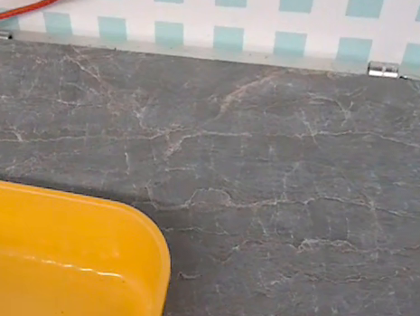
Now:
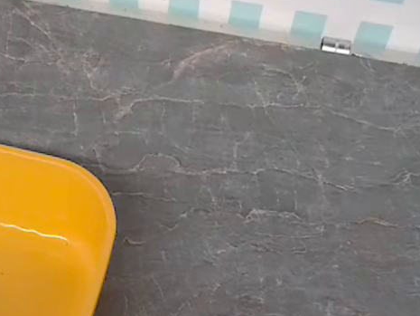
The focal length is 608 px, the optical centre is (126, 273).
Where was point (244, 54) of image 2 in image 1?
[290, 84]
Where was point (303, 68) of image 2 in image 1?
[351, 94]
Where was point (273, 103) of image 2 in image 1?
[321, 132]
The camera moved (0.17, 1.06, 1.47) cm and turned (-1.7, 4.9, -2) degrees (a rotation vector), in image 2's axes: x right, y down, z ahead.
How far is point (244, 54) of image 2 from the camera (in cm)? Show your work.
In image 1: (290, 84)
Lens distortion: small, but non-square pixels can throw off triangulation
Depth ≈ 55.1 cm
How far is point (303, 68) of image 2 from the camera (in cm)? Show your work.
In image 1: (351, 94)
Lens distortion: small, but non-square pixels can throw off triangulation
Depth ≈ 54.3 cm
